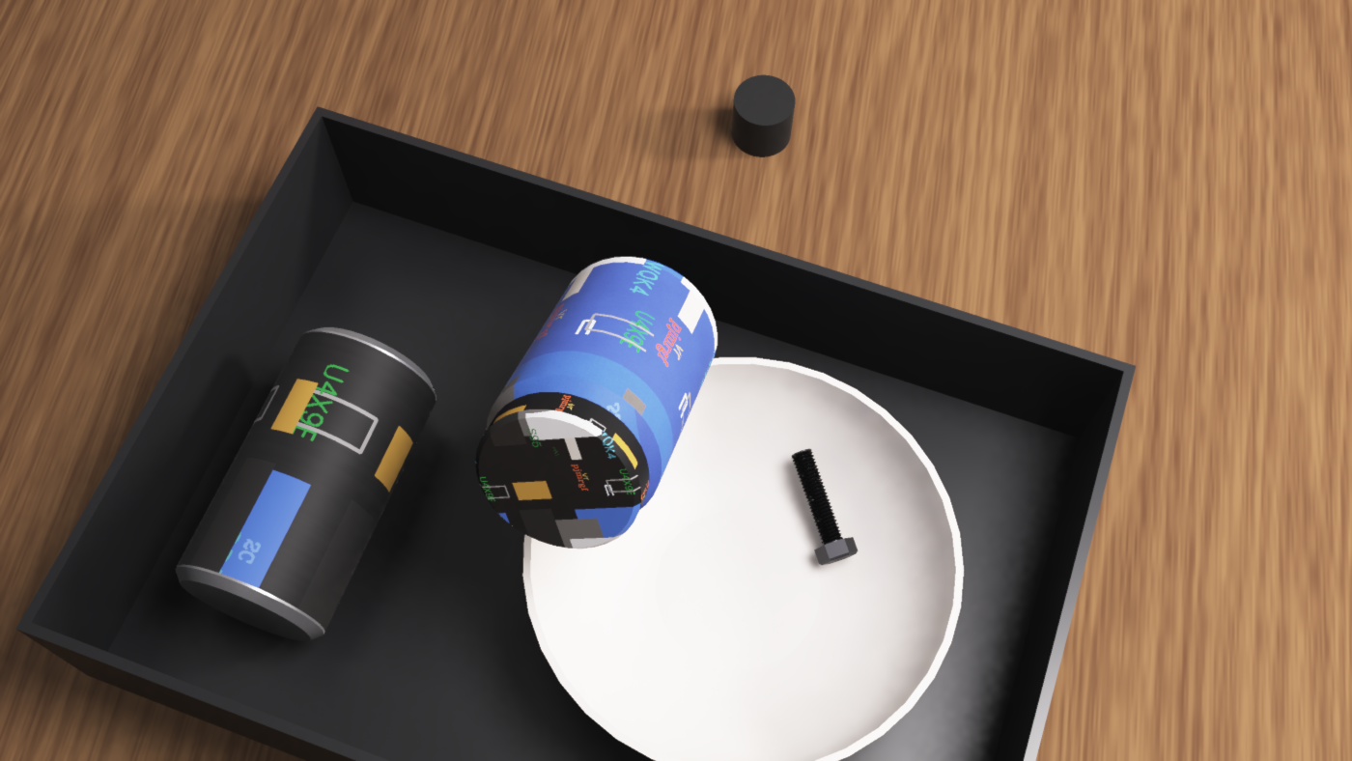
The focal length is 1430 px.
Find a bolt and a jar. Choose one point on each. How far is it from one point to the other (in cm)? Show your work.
Bolt: pixel (822, 512), depth ≈ 62.5 cm
Jar: pixel (597, 404), depth ≈ 50.2 cm
Offset in the image plane ≈ 10.4 cm
Depth offset = 62.5 - 50.2 = 12.3 cm
Straight-line distance = √(offset in the image plane² + depth offset²) = √(10.4² + 12.3²) = 16.1 cm
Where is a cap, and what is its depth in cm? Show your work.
Position in the image: (763, 116)
Opposite edges: (757, 156), (767, 75)
Apparent size = √((767 - 757)² + (156 - 75)²) = 82 px
Real size ≈ 4.1 cm
Distance = focal length × real size / apparent size = 1430 × 4.1 / 82 = 71.5 cm
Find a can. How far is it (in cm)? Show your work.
Position in the image: (309, 484)
Opposite edges: (240, 620), (379, 341)
Apparent size = √((379 - 240)² + (620 - 341)²) = 312 px
Real size ≈ 13.0 cm
Distance = focal length × real size / apparent size = 1430 × 13.0 / 312 = 59.6 cm
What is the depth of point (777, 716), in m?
0.597
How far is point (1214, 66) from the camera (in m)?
0.758
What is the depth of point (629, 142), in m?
0.735
